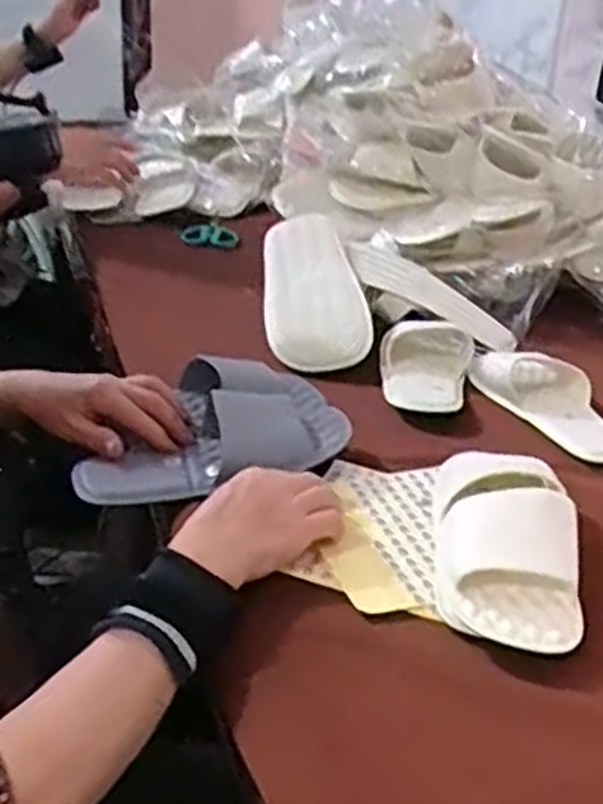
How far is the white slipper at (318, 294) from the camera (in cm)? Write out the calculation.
Opposite edges: (317, 214), (317, 374)
Real span parallel to the image plane ≈ 17.7 cm
Span in the image = 374 - 214 = 160 px
Focal length ≈ 900 px
Depth = focal length × real span / span in the image = 900 × 17.7 / 160 = 99.6 cm
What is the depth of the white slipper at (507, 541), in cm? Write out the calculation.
Opposite edges: (512, 455), (513, 649)
Real span parallel to the image plane ≈ 14.6 cm
Span in the image = √((513 - 512)² + (649 - 455)²) = 194 px
Depth = focal length × real span / span in the image = 900 × 14.6 / 194 = 67.7 cm
